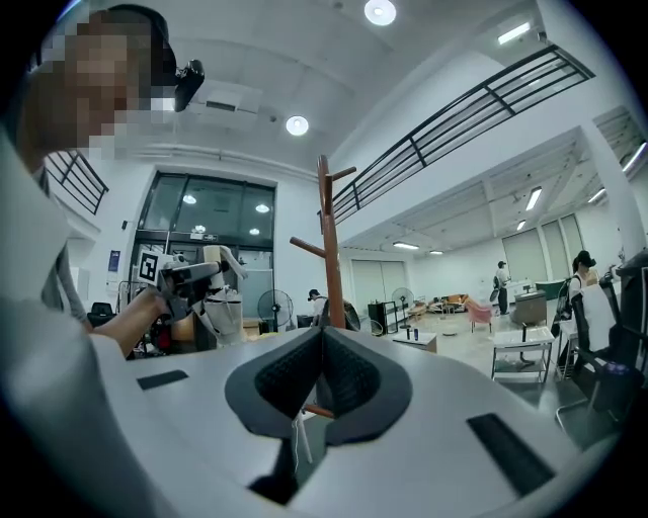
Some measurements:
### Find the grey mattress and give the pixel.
not in the image

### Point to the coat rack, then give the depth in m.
[330, 244], 0.34m

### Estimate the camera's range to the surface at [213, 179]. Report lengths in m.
3.39

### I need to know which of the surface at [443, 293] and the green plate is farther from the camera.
not in frame

